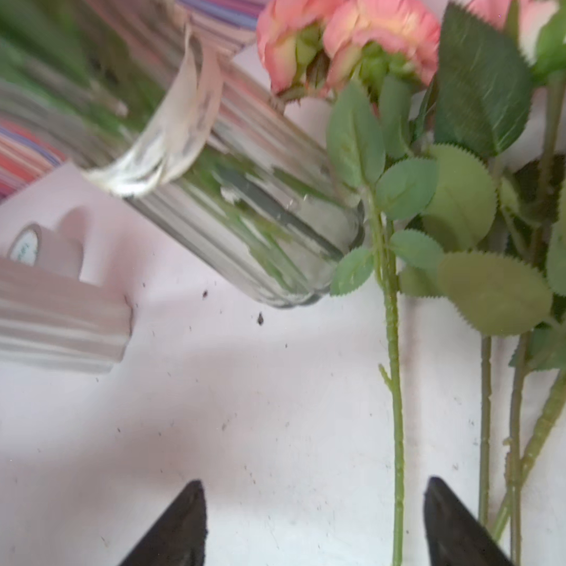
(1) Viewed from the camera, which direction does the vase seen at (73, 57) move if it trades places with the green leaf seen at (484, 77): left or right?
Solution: right
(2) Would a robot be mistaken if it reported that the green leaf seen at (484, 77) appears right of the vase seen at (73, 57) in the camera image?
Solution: no
